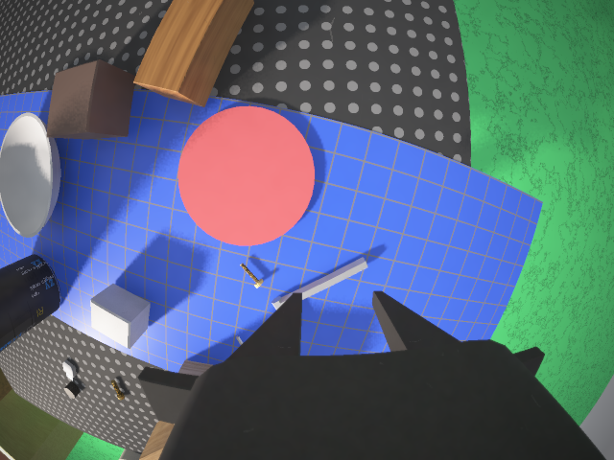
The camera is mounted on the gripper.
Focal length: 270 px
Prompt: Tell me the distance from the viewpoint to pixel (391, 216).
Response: Around 179 millimetres.

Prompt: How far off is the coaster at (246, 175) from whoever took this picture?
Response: Around 168 millimetres.

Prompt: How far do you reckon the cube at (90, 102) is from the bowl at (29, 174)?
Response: Around 151 millimetres.

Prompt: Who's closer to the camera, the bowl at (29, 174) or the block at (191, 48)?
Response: The block.

